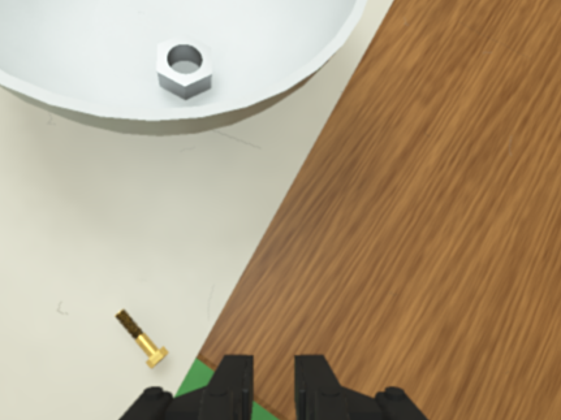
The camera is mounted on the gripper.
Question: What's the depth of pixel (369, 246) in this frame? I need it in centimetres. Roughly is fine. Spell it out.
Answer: sixteen centimetres

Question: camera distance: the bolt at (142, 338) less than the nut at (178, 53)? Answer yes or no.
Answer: yes

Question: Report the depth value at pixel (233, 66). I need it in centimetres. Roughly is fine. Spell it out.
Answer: seventeen centimetres

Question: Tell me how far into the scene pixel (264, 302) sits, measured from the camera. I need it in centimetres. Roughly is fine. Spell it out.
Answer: fifteen centimetres

